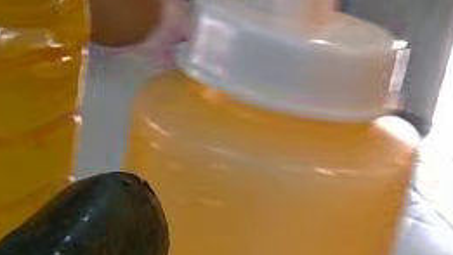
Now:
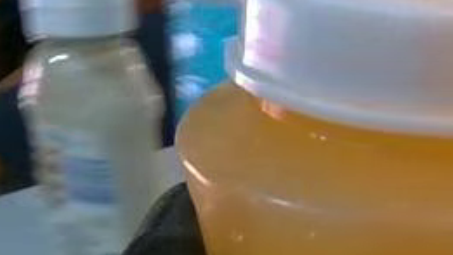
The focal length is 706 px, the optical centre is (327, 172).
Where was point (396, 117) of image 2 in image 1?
moved
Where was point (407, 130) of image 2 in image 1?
moved
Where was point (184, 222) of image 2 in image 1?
on the gripper
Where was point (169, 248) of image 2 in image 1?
on the gripper
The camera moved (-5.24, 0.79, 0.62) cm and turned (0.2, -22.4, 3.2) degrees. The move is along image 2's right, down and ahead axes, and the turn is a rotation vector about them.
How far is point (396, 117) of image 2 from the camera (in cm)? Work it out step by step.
Same point in image 1: it moved, so can't triangulate
Depth ~ 6.2 cm
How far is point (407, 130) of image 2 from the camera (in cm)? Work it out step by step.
Same point in image 1: it moved, so can't triangulate
Depth ~ 6.2 cm
